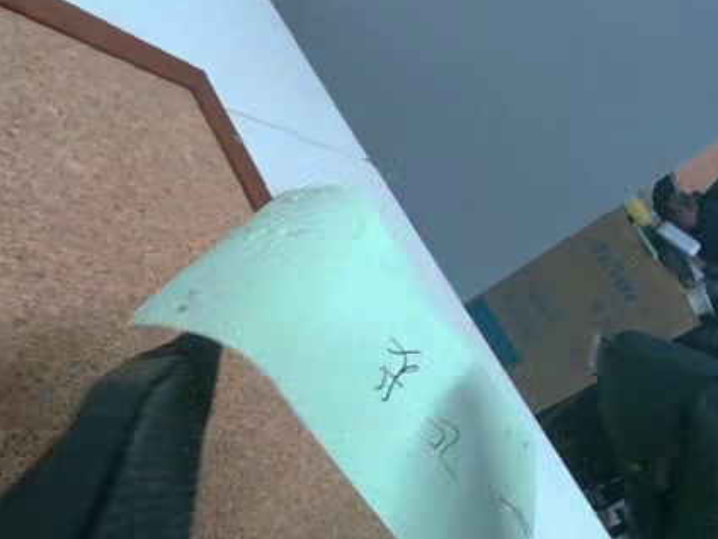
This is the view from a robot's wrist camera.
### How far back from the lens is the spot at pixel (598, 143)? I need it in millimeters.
It's 640 millimeters away.

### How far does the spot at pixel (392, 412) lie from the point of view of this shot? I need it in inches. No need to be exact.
I'd say 4 inches.

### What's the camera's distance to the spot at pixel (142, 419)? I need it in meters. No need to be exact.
About 0.07 meters.

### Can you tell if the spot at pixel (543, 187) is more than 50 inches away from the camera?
No.

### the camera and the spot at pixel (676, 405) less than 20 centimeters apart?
Yes.

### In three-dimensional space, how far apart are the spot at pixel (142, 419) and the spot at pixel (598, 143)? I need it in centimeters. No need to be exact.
~63 centimeters

